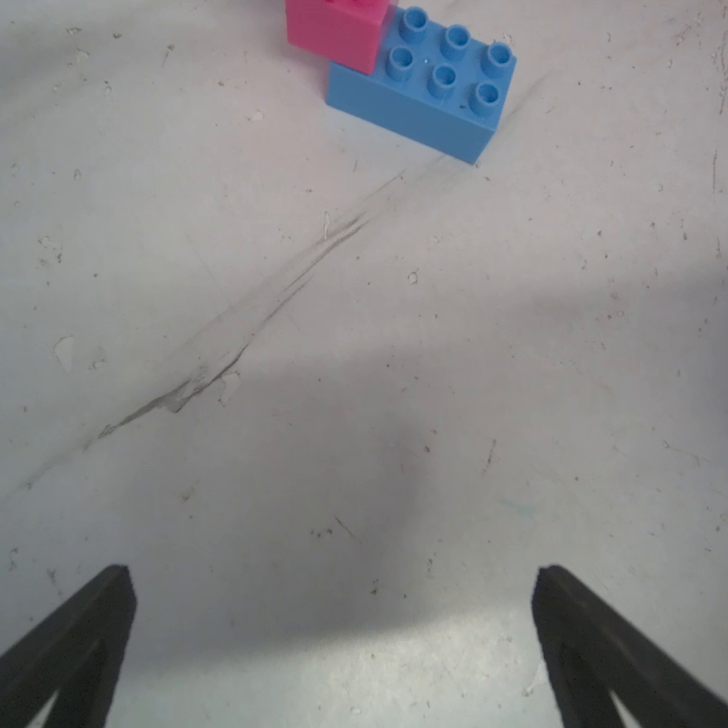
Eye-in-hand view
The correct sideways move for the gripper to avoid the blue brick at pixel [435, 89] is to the left.
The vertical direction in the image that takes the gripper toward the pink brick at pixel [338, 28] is up.
